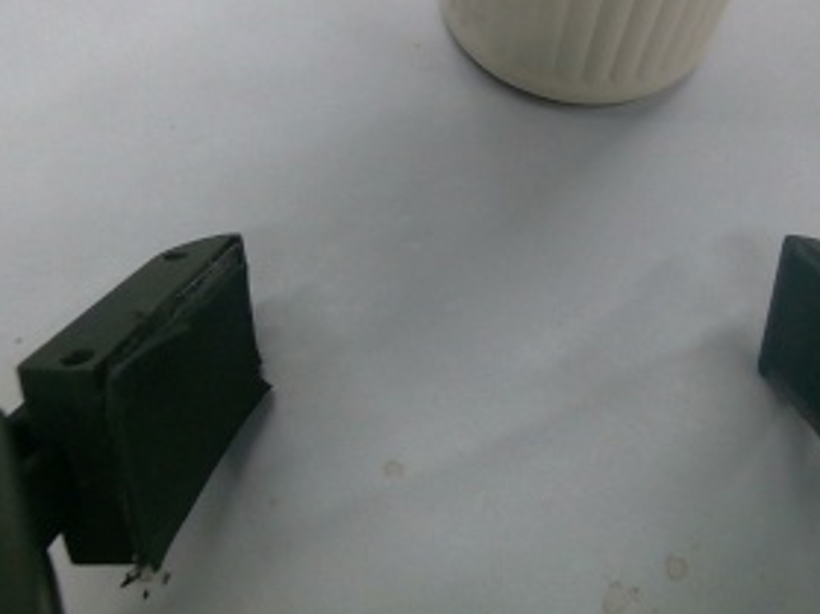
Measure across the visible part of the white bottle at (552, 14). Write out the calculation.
True size ≈ 5.1 cm
Edges: (445, 14), (718, 14)
Size in pixels = 718 − 445 = 273 px
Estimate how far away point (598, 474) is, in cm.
9.7
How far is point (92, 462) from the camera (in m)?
0.06
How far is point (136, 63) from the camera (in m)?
0.13
